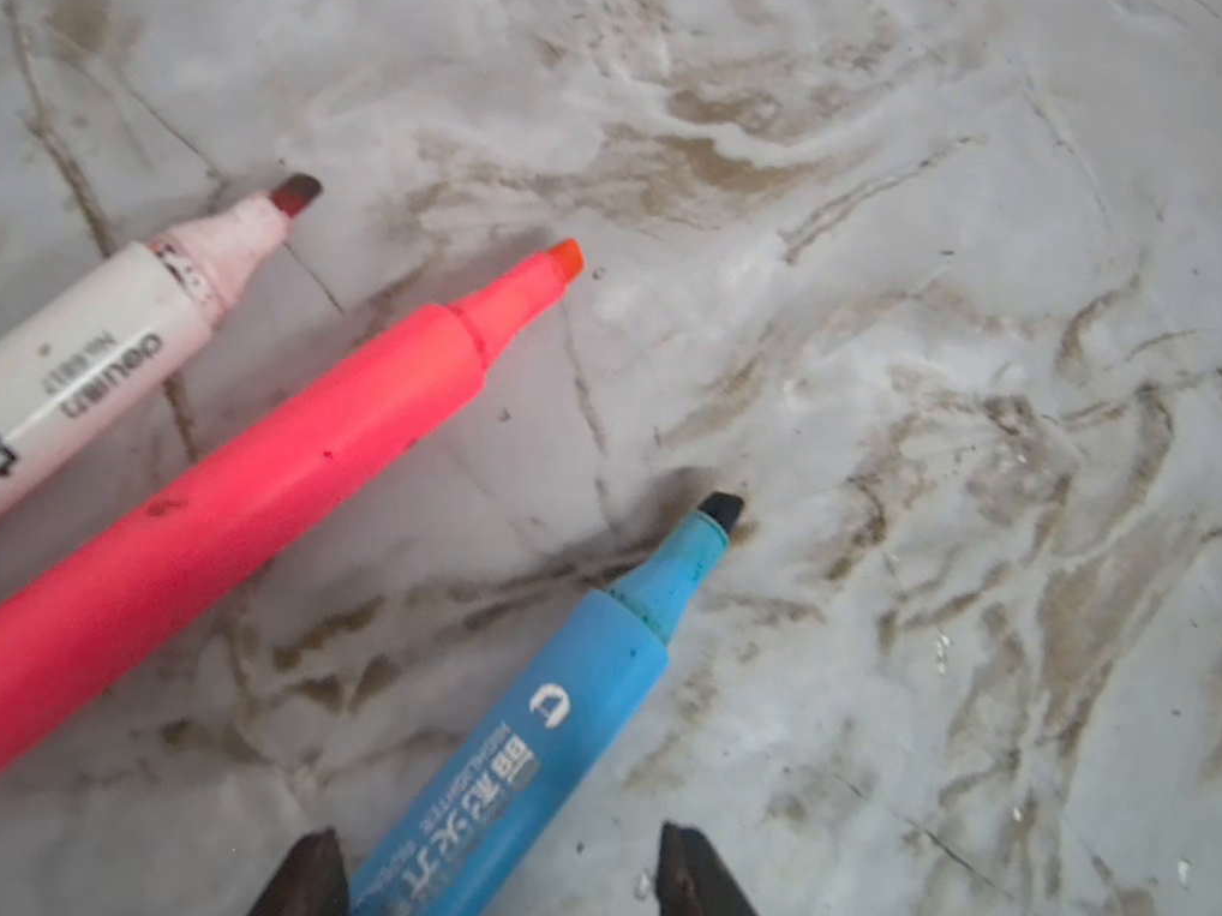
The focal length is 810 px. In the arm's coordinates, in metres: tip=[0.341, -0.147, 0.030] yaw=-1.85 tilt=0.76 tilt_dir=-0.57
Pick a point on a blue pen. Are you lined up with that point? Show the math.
Blue pen: pixel (456, 845)
Spot straight below the gripper: (495, 885)
Offset right in the image ≈ -0.005 m
Offset up in the image ≈ 0.005 m
Image right, in the arm's axes = (cos(yaw), sin(yaw)) = (cos(-1.85), sin(-1.85)) = (-0.276, -0.961)
Image up, in the arm's axes = (-sin(yaw), cos(yaw)) = (0.961, -0.276)
Move = offset right × image right + offset up × image up = -0.005 × (-0.276, -0.961) + 0.005 × (0.961, -0.276) = (0.006, 0.003) m
New position = tip + move = (0.341, -0.147) + (0.006, 0.003) = (0.347, -0.144) m
Length of the move = √(0.006² + 0.003²) = 0.007 m
Lined up (within 0.02 m)? 0.007 < 0.02, so yes
